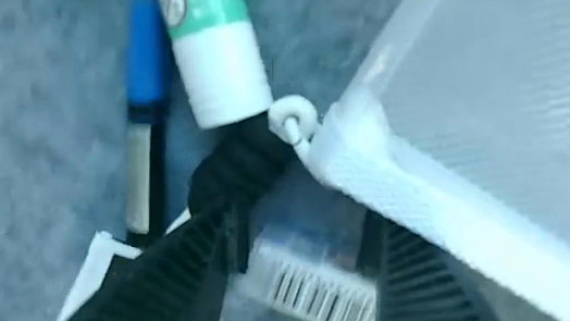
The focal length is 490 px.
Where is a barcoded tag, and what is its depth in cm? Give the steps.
Location: (322, 295)
Edge pixels: (302, 319), (325, 263)
Size in pixels = √((325 − 302)² + (319 − 263)²) = 61 px
Real size ≈ 1.5 cm
Depth = focal length × real size ÷ size in pixels = 490 × 1.5 ÷ 61 = 12.0 cm
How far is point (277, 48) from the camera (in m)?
0.127
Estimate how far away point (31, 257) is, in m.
0.152
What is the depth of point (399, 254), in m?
0.103
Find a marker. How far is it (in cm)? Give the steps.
Location: (148, 48)
Edge pixels: (127, 120), (165, 120)
Size in pixels = 165 − 127 = 38 px
Real size ≈ 1.0 cm
Depth = focal length × real size ÷ size in pixels = 490 × 1.0 ÷ 38 = 12.9 cm
